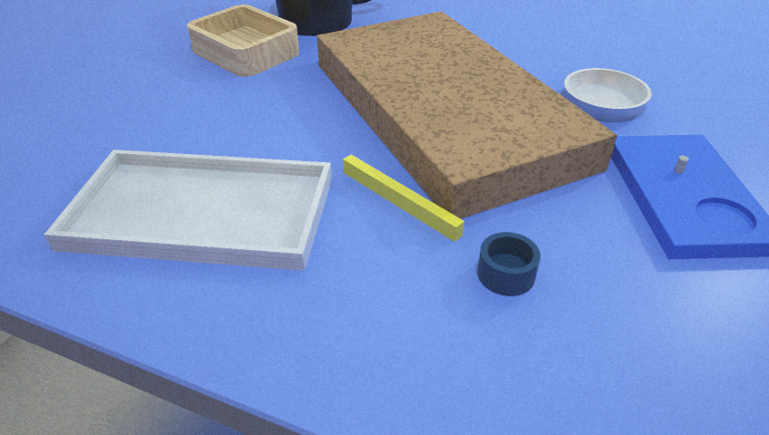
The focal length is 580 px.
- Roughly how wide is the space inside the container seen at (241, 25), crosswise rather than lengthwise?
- approximately 6.1cm
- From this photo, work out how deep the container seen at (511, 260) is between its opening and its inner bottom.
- approximately 1.4cm
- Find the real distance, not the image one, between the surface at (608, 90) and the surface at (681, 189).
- approximately 15.4cm
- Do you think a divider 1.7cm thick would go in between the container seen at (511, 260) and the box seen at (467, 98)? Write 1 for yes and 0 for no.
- 1
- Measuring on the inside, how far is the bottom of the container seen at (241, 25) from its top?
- approximately 2.0cm
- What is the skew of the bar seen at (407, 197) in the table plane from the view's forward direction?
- approximately 45°
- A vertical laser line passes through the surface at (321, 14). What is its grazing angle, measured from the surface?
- approximately 3°
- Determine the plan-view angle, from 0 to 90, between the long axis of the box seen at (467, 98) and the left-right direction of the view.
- approximately 65°
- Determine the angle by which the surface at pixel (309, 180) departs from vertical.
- approximately 88°
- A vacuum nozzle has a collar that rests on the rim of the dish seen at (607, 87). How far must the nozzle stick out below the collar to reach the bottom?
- approximately 1.2cm
